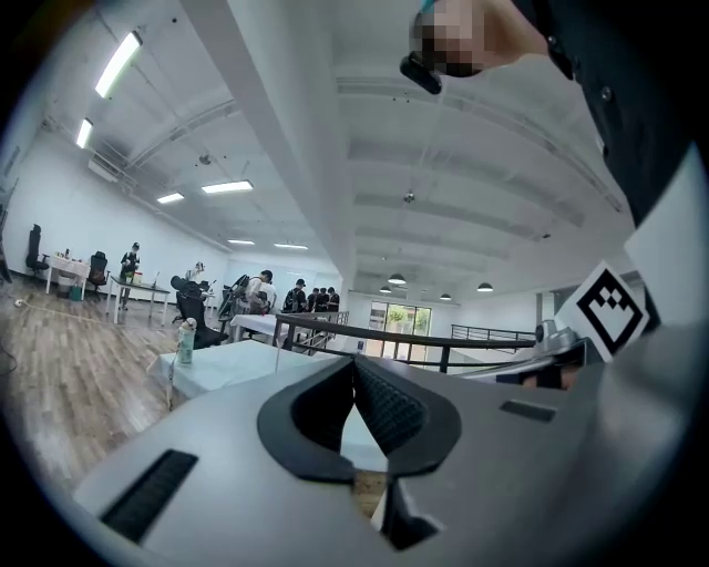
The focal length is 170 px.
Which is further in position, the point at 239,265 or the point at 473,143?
the point at 239,265

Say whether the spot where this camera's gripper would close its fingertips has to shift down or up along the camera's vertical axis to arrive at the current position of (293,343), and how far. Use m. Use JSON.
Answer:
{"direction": "down", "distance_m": 0.514}

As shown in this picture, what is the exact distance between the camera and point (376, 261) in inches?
254.59

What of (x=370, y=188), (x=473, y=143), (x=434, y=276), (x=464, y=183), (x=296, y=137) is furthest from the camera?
(x=434, y=276)

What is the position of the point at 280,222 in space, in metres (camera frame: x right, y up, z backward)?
(-2.387, 1.906, -5.093)

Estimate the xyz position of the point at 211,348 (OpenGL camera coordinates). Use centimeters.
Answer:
(-88.8, -43.0, -81.3)

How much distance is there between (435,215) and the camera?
349.5 cm

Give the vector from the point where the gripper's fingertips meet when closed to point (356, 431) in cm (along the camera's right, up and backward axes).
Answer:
(0.3, -49.9, -37.3)

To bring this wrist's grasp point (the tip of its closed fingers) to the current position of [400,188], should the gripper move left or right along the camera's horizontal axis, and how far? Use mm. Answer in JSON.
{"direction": "right", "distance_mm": 934}

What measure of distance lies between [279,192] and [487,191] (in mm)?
4463

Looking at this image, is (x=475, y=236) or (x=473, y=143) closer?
(x=473, y=143)

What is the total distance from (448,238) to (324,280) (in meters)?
4.25

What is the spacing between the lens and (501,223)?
3.23 meters

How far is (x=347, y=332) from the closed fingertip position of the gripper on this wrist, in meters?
1.33

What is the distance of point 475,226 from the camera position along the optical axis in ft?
11.77

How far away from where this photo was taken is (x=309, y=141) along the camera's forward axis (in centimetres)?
111.3

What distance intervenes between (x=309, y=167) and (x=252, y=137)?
2.00m

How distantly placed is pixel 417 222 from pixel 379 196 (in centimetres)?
128.7

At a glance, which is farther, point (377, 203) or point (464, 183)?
point (377, 203)

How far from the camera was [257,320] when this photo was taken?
2249mm

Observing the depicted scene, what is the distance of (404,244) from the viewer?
5112 millimetres

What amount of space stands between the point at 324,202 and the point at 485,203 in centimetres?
335.0

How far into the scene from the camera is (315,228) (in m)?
2.17

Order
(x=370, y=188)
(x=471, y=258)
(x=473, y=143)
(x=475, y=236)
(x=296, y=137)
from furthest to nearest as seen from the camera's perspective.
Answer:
(x=471, y=258)
(x=475, y=236)
(x=370, y=188)
(x=473, y=143)
(x=296, y=137)

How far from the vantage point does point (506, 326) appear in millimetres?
4298

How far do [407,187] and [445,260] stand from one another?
3.82 m

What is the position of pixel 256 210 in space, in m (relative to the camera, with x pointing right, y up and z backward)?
(-2.909, 2.072, -4.406)
